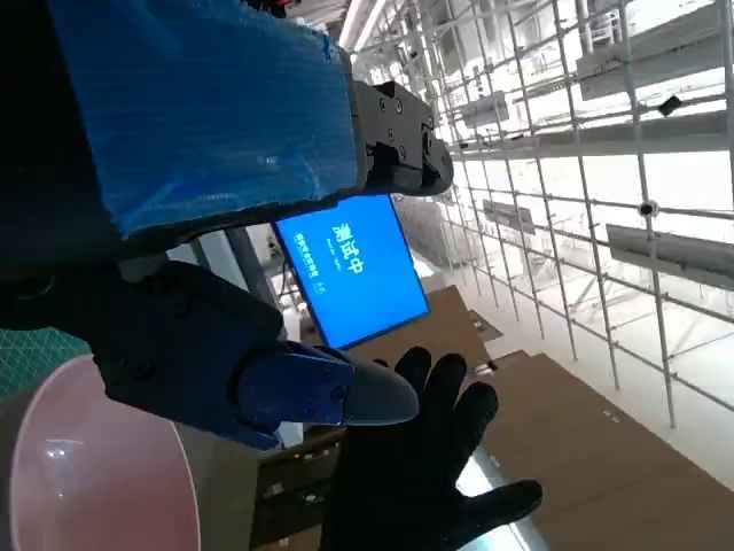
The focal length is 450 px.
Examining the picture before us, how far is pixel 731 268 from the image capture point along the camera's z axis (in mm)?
2637

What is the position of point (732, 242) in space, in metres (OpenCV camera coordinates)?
(2.146, -0.208, 2.606)

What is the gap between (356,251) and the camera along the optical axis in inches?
53.87

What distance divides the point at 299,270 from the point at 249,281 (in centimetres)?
17.0

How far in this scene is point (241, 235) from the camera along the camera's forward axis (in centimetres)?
126.7

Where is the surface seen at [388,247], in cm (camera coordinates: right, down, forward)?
(6.9, -9.5, 138.4)

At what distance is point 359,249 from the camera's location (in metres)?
1.37

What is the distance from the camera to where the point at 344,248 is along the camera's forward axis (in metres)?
1.36

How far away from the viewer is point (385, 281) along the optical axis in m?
1.42

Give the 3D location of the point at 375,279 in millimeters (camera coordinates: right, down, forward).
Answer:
(31, 4, 1407)

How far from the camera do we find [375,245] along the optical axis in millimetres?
1374

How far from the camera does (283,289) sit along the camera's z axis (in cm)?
156.5

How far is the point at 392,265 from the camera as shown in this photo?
1.41 meters
